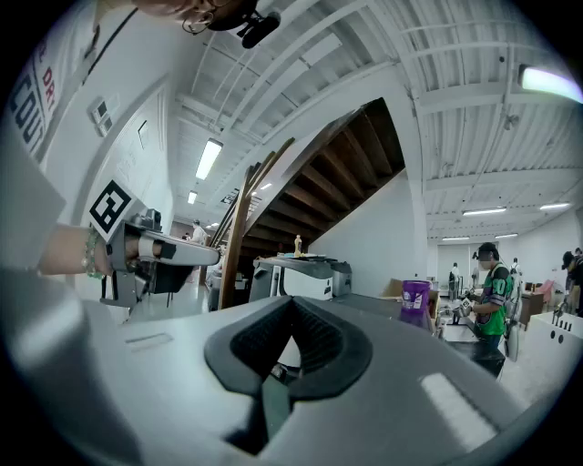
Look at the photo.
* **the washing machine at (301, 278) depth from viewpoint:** 38.9 inches
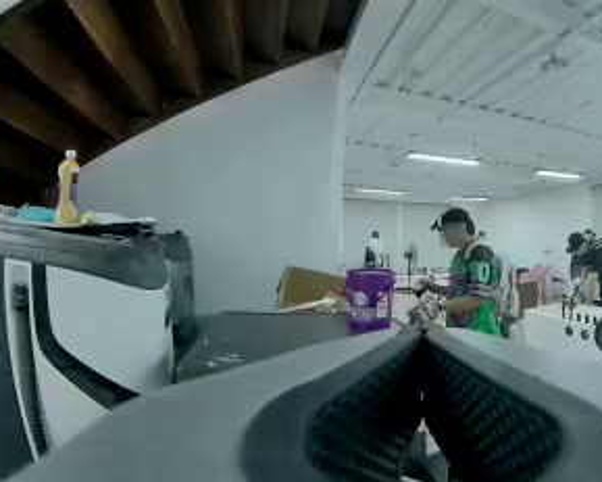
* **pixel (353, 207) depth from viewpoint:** 207.0 inches
